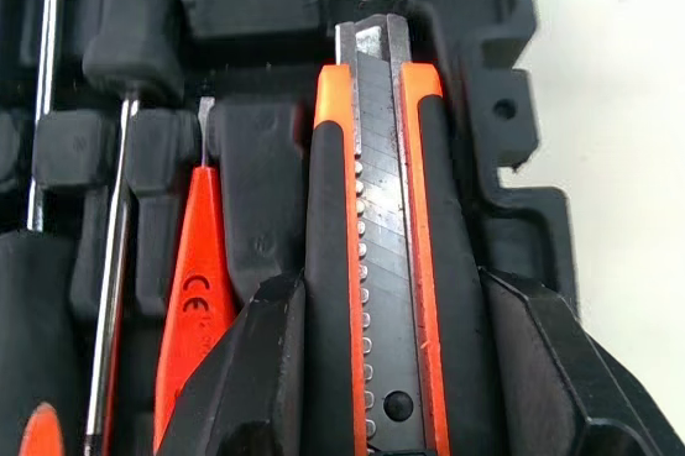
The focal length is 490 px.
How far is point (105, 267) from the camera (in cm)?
10.8
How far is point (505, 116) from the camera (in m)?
0.106
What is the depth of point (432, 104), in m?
0.099
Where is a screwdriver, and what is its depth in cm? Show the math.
Pixel: (200, 314)
Opposite edges: (175, 274), (230, 283)
Apparent size = √((230 - 175)² + (283 - 274)²) = 56 px
Actual size ≈ 1.2 cm
Distance from the camera = focal length × actual size / apparent size = 490 × 1.2 / 56 = 10.5 cm
